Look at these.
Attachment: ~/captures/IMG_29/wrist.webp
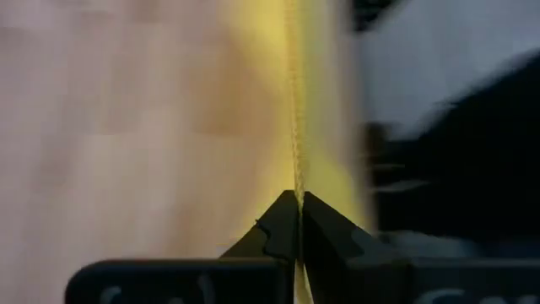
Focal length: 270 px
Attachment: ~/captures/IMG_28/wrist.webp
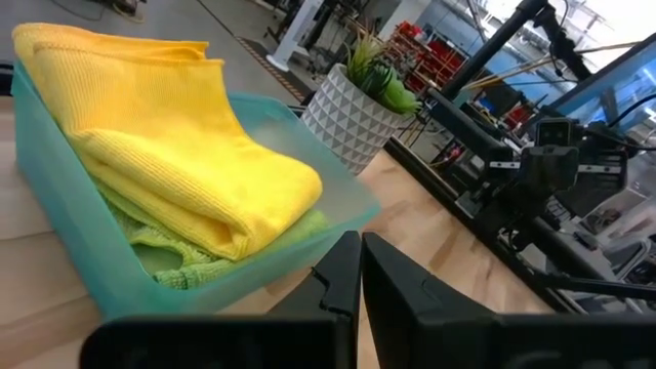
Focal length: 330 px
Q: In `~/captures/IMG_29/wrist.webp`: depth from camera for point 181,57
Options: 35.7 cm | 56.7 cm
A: 35.7 cm
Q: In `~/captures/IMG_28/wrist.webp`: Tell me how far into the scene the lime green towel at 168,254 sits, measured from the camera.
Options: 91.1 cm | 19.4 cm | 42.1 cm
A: 19.4 cm
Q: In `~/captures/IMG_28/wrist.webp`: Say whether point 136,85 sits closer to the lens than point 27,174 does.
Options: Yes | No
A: No
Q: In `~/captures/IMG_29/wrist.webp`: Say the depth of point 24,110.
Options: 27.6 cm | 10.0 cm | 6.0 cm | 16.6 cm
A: 27.6 cm
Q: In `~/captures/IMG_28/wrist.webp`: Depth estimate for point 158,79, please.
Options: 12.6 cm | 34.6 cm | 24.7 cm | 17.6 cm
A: 24.7 cm
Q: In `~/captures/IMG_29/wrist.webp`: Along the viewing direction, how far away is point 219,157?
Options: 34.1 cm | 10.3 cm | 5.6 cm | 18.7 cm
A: 34.1 cm
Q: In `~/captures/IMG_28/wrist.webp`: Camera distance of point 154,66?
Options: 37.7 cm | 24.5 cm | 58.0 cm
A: 24.5 cm
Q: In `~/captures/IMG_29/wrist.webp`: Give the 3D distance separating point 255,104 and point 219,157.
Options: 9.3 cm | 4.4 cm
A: 9.3 cm
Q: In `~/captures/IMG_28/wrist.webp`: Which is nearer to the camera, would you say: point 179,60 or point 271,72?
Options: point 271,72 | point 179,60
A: point 179,60
